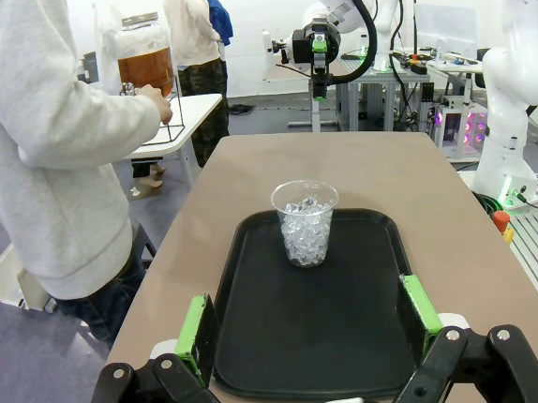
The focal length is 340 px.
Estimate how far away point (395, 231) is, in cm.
53.1
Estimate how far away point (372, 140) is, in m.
0.89
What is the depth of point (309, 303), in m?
0.43
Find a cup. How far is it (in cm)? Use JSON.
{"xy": [304, 225], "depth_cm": 43.3}
